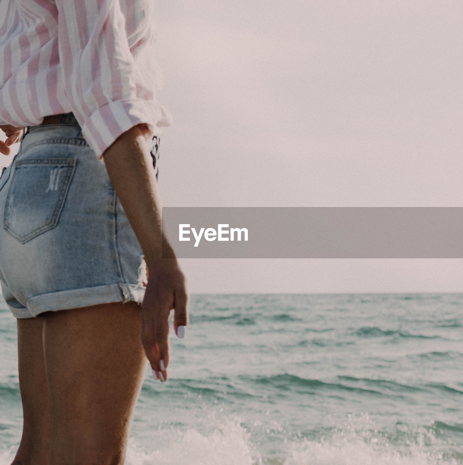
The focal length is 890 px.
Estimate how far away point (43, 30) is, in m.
1.404
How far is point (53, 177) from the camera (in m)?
1.345
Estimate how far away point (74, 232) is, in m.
1.316
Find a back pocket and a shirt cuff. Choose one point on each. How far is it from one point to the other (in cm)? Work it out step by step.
Back pocket: at (36, 196), depth ≈ 134.3 cm
Shirt cuff: at (121, 121), depth ≈ 126.9 cm
Offset across the image ≈ 17.2 cm
Depth offset = 134.3 − 126.9 = 7.4 cm
Total distance = √(offset across the image² + depth offset²) = √(17.2² + 7.4²) = 18.7 cm
